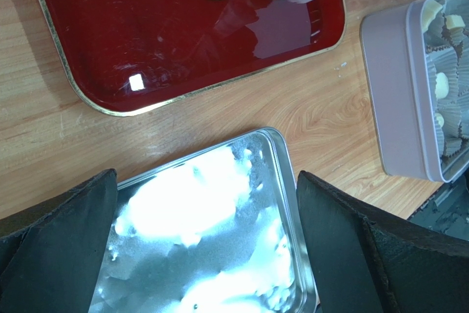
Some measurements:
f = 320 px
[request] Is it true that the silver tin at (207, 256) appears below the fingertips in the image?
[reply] yes
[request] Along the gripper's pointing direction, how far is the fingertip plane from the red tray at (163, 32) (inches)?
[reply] 4.1 inches
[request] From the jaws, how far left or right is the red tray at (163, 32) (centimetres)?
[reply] left 2.9 centimetres
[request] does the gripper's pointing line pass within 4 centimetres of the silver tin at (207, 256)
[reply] no
